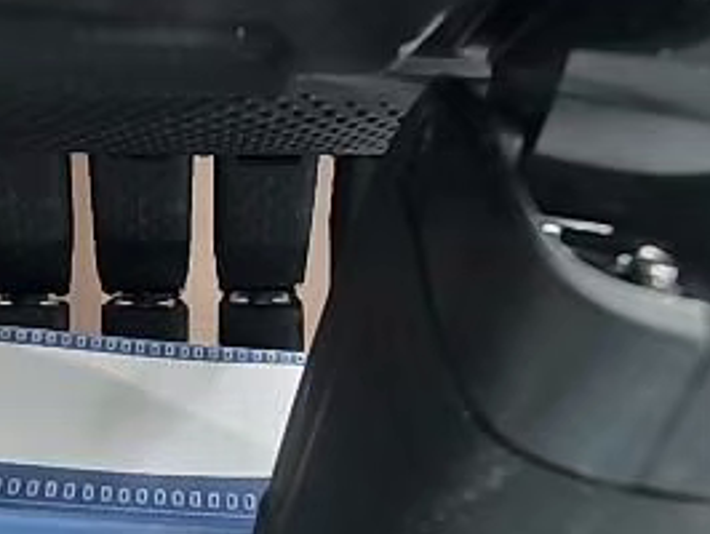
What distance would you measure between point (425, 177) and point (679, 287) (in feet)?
0.06

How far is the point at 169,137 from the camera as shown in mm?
95

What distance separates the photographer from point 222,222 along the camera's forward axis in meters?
0.12

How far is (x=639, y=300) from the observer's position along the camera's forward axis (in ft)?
0.19

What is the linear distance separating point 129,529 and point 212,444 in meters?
0.01

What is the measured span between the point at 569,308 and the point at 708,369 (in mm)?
11

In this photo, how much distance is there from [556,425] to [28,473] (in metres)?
0.07

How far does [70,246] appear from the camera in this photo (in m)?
0.13

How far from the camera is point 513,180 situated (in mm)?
60

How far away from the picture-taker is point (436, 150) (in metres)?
0.06

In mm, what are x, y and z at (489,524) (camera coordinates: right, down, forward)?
(10, 19, 62)

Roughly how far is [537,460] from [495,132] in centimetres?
2.4

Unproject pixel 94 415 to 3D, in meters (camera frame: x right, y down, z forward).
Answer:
(-0.035, 0.020, 0.106)

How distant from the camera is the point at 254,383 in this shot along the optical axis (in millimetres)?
111

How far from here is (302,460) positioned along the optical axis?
7.3 cm

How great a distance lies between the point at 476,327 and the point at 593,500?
0.02m

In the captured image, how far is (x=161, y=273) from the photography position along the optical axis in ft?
0.43

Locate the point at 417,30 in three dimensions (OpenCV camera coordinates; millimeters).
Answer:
(4, -17, 60)
